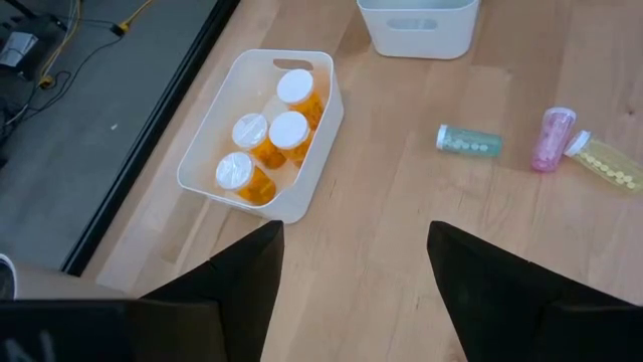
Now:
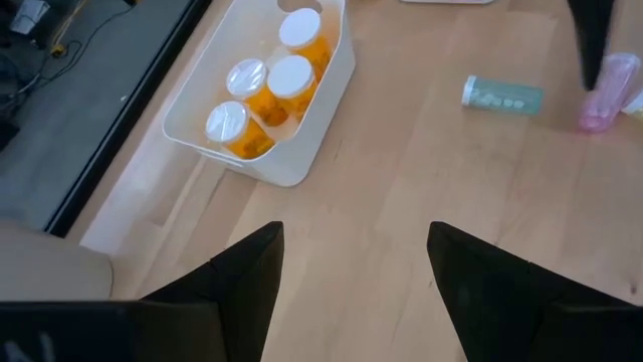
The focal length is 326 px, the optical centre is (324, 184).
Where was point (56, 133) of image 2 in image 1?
[46, 163]
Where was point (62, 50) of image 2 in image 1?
[51, 81]
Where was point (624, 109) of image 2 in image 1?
[566, 152]
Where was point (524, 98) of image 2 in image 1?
[488, 143]
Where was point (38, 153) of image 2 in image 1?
[27, 184]
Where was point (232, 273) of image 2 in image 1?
on the gripper
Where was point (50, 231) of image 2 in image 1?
[67, 271]
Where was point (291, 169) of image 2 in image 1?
[293, 210]
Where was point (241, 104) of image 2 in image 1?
[247, 154]
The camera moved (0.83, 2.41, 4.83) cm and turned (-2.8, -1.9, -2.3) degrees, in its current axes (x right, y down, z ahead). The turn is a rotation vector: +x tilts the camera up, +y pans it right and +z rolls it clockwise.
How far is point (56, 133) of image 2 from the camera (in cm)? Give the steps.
Match in image 1: (46, 163)
Lens distortion: small
With the camera's turn undone = (46, 163) rotated by (2.8, 1.9, 2.3) degrees = (64, 137)
Parallax in x = 64 - 56 = 8 px, too small to triangulate
Depth by eye ≈ 206.1 cm
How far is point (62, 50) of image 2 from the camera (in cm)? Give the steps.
Match in image 1: (51, 81)
Lens distortion: small
With the camera's turn undone = (51, 81) rotated by (2.8, 1.9, 2.3) degrees = (69, 56)
Parallax in x = 69 - 62 = 7 px, too small to triangulate
Depth by eye ≈ 240.0 cm
